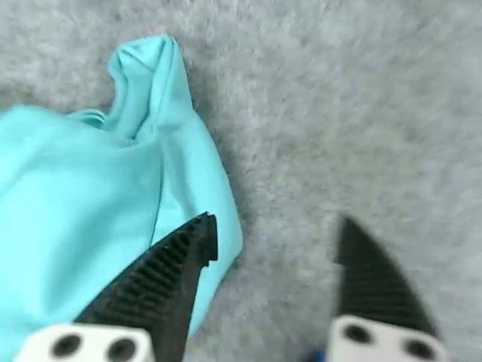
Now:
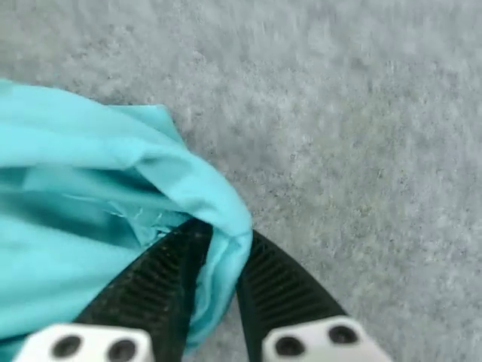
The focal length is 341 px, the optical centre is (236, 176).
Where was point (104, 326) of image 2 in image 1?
on the gripper
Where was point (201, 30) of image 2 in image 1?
out of view
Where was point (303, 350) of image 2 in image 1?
on the gripper
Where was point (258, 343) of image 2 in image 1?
on the gripper
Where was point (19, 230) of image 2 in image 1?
out of view
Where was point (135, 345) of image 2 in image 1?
on the gripper
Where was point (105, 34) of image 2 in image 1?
out of view
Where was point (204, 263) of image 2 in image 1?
moved
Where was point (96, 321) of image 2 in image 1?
on the gripper
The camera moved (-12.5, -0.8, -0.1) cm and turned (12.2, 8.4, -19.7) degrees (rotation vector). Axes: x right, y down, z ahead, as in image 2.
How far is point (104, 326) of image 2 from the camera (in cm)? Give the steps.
Match in image 1: it moves with the camera, so can't triangulate
Depth by eye ~ 7.9 cm
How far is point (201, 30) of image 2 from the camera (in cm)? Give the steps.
Match in image 1: out of view, so can't triangulate
Depth by eye ~ 15.4 cm
